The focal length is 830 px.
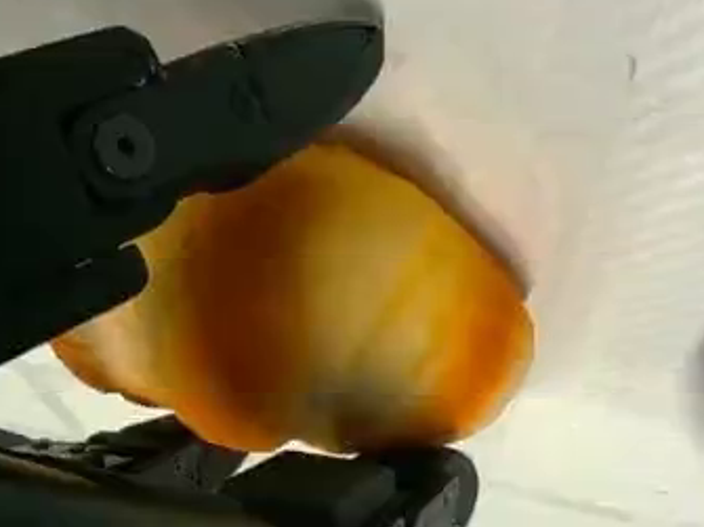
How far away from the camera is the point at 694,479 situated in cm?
22.6

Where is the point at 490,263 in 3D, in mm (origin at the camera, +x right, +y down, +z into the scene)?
(25, 0, 152)

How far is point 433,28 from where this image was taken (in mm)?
121

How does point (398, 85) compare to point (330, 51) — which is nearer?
point (330, 51)

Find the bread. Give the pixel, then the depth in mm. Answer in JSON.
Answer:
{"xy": [309, 318], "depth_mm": 130}

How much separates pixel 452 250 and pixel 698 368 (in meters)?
0.07

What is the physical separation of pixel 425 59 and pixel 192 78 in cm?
4.8

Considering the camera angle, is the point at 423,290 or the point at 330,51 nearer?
the point at 330,51

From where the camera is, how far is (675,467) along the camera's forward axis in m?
0.22

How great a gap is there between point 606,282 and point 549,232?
0.02m

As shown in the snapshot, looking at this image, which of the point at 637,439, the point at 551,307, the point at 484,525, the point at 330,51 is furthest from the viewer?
the point at 484,525

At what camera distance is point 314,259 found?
0.13m

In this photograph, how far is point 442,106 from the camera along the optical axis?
0.437ft

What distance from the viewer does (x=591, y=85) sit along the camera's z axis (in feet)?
0.40

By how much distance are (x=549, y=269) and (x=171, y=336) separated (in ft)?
0.24

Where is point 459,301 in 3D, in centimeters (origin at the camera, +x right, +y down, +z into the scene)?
(1.8, 0.7, 14.1)

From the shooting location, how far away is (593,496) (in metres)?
0.26

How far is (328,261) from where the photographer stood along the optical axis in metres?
0.13
